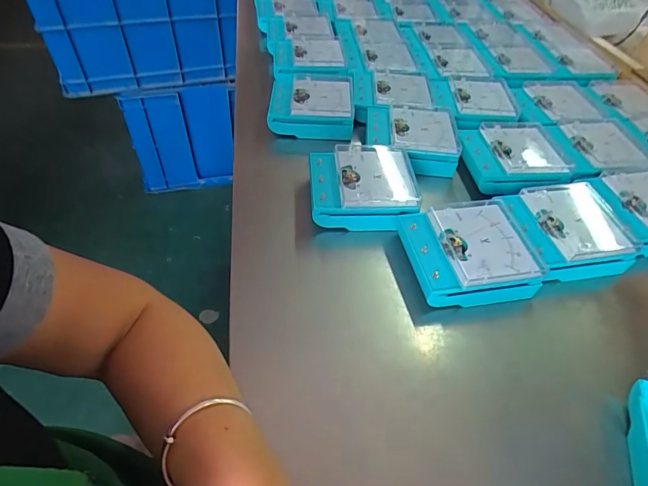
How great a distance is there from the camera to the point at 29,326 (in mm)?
238

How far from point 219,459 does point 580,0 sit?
3.159 ft

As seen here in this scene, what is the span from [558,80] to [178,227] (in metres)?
1.267

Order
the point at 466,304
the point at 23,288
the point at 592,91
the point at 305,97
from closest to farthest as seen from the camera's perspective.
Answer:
the point at 23,288
the point at 466,304
the point at 305,97
the point at 592,91

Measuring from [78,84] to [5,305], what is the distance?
120.6 cm

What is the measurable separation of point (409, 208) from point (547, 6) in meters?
0.734

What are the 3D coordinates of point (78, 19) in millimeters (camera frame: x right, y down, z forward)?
(-673, -613, 1105)

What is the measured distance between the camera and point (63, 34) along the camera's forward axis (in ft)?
3.678

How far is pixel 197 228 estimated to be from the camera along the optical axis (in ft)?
4.778

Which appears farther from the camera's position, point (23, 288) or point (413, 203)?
point (413, 203)

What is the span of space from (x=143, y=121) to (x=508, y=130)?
3.971 ft

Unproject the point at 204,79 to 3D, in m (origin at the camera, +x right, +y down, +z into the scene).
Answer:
(-0.380, -0.517, 1.278)

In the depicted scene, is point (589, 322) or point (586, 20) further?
point (586, 20)

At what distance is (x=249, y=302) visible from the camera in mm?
476

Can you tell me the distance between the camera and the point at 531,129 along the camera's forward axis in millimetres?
532

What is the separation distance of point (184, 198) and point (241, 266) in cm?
116.5

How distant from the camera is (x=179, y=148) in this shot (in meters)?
1.469

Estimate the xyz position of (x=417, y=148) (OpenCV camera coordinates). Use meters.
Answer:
(0.113, -0.114, 0.485)

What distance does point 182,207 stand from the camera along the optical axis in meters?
1.519

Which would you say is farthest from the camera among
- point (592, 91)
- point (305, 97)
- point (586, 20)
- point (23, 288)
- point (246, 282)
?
point (586, 20)

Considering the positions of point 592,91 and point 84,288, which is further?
point 592,91

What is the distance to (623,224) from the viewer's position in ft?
1.385

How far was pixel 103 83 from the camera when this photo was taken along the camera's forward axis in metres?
1.207
